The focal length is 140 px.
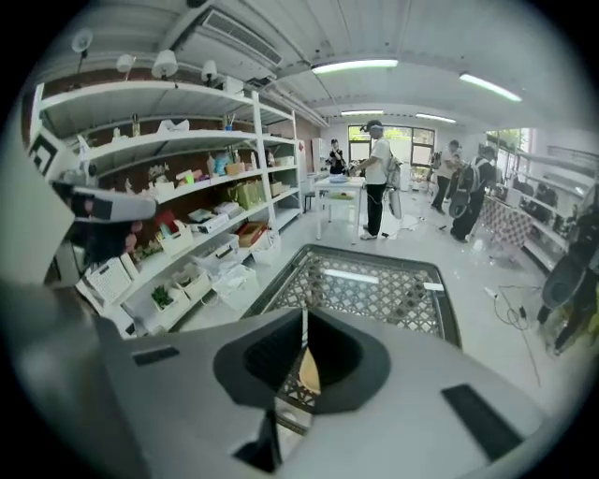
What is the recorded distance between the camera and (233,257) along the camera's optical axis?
128.2cm

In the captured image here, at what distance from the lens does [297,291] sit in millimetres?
462

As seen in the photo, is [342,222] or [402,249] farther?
[342,222]

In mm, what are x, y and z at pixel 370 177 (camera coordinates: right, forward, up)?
(801, 1562, 743)

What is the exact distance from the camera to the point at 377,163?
4.642 ft

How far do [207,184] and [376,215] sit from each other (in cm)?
190.5

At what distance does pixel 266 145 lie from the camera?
2138 millimetres

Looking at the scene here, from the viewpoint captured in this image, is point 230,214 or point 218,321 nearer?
point 218,321

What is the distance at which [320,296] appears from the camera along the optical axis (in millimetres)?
437

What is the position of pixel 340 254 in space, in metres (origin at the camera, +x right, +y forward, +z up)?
(0.156, 0.610, -0.073)

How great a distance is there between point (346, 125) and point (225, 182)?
534.6cm

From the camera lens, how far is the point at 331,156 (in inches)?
130.64

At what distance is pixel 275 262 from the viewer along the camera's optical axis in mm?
1652

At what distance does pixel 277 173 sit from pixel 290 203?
2.143ft

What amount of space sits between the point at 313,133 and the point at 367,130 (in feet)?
13.156

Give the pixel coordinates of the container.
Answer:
[309, 368]

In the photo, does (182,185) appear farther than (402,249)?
No

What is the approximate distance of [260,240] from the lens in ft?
5.677
